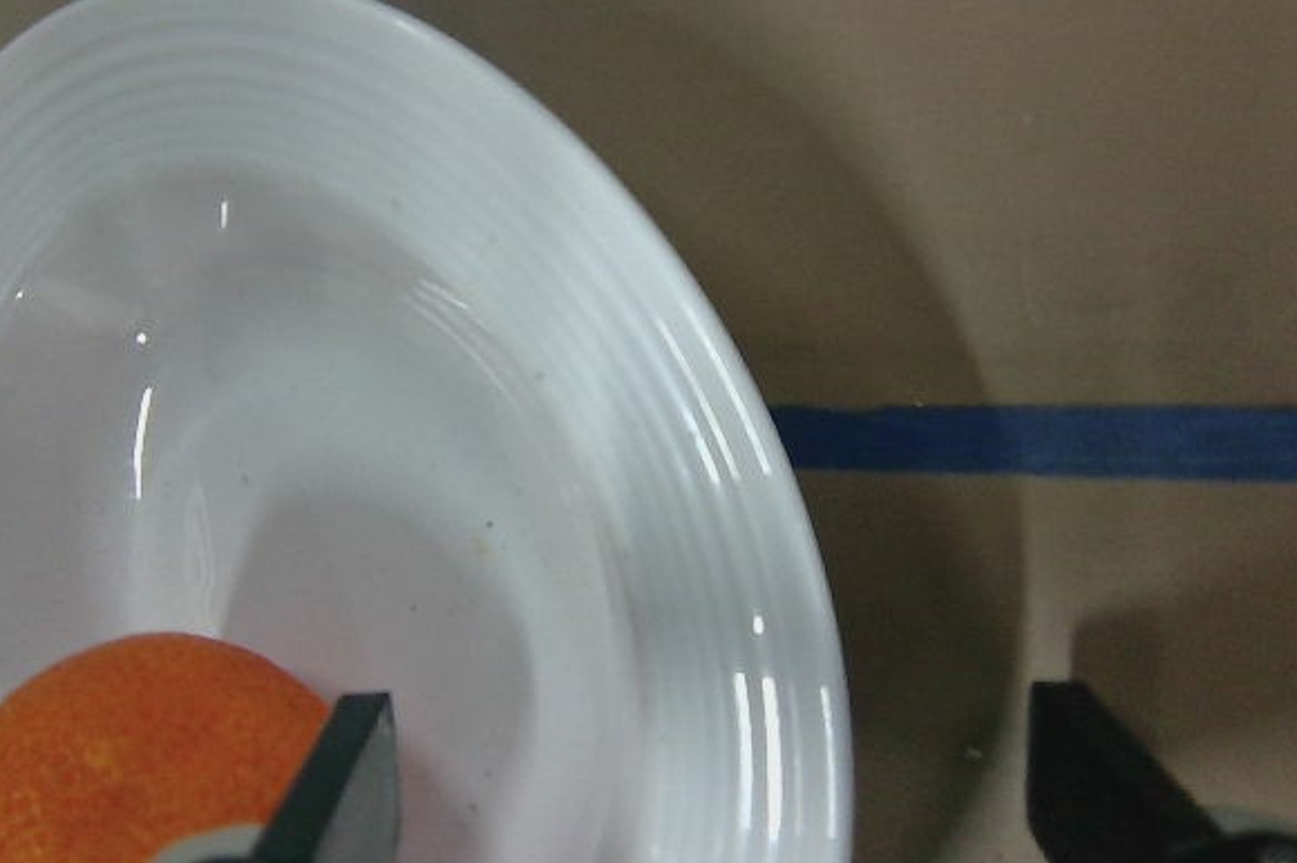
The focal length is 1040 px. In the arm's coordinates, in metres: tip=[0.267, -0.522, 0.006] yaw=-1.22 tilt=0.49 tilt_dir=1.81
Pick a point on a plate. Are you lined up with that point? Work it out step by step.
Plate: pixel (307, 363)
Spot straight below the gripper: (705, 709)
Offset right in the picture ≈ -0.080 m
Offset up in the picture ≈ 0.053 m
Picture right, in the arm's axes = (cos(yaw), sin(yaw)) = (cos(-1.22), sin(-1.22)) = (0.344, -0.939)
Picture up, in the arm's axes = (-sin(yaw), cos(yaw)) = (0.939, 0.344)
Move = offset right · picture right + offset up · picture up = -0.080 · (0.344, -0.939) + 0.053 · (0.939, 0.344) = (0.022, 0.093) m
New position = tip + move = (0.267, -0.522) + (0.022, 0.093) = (0.289, -0.429) m
Distance to move = √(0.022² + 0.093²) = 0.096 m
Lined up (within 0.02 m)? 0.096 ≥ 0.02, so no
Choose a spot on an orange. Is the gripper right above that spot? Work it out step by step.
Orange: pixel (155, 738)
Spot straight below the gripper: (705, 709)
Offset right in the picture ≈ -0.081 m
Offset up in the picture ≈ -0.006 m
Picture right, in the arm's axes = (cos(yaw), sin(yaw)) = (cos(-1.22), sin(-1.22)) = (0.344, -0.939)
Picture up, in the arm's axes = (-sin(yaw), cos(yaw)) = (0.939, 0.344)
Move = offset right · picture right + offset up · picture up = -0.081 · (0.344, -0.939) + (-0.006) · (0.939, 0.344) = (-0.033, 0.074) m
New position = tip + move = (0.267, -0.522) + (-0.033, 0.074) = (0.234, -0.448) m
Distance to move = √((-0.033)² + 0.074²) = 0.081 m
Lined up (within 0.02 m)? 0.081 ≥ 0.02, so no
